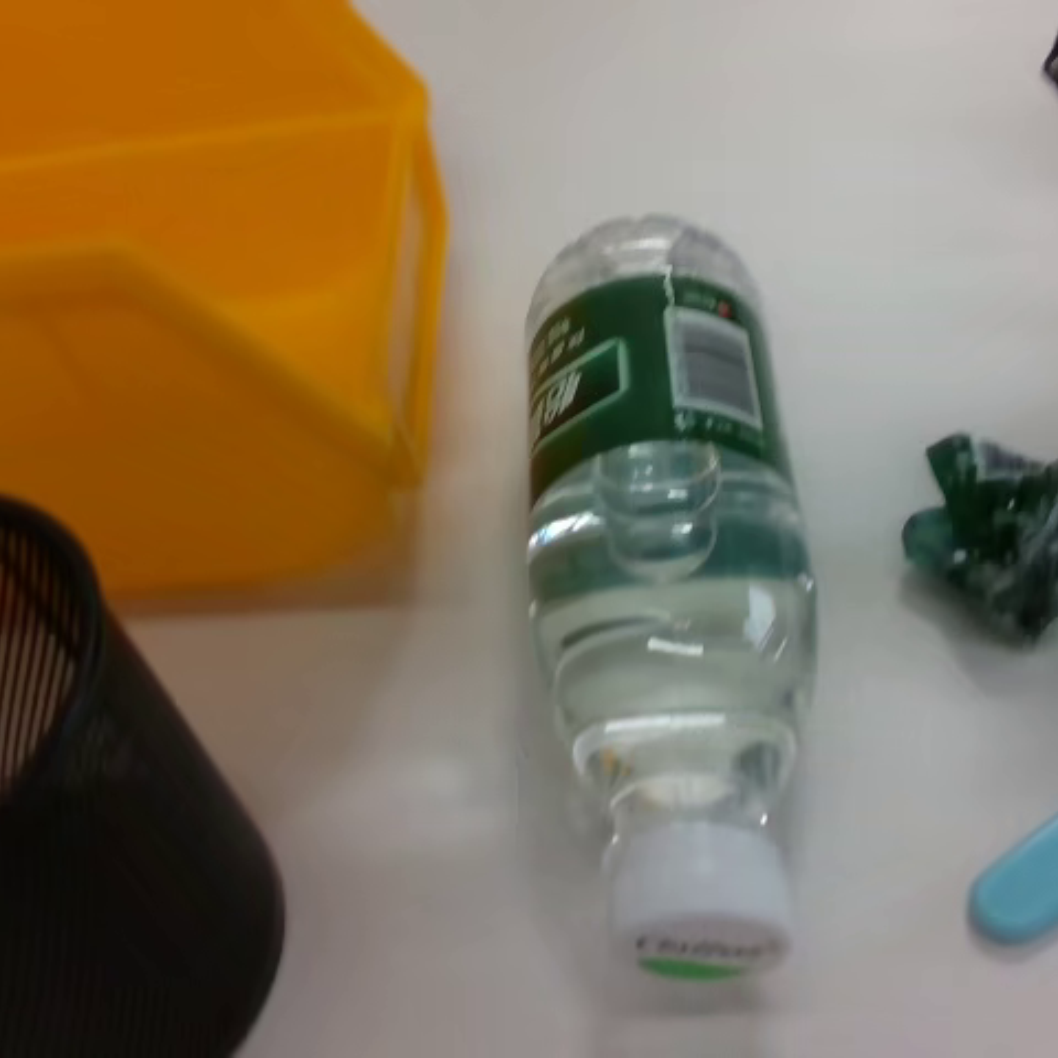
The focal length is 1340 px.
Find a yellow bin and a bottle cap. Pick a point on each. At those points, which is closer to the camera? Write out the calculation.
Yellow bin: at (247, 166), depth ≈ 37.8 cm
Bottle cap: at (697, 913), depth ≈ 22.6 cm
Compare the depths: 22.6 < 37.8
Answer: bottle cap
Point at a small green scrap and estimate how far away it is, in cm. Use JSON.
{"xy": [997, 541], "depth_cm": 29.6}
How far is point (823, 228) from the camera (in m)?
0.40
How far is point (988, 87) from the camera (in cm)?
43.2
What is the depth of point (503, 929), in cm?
27.7
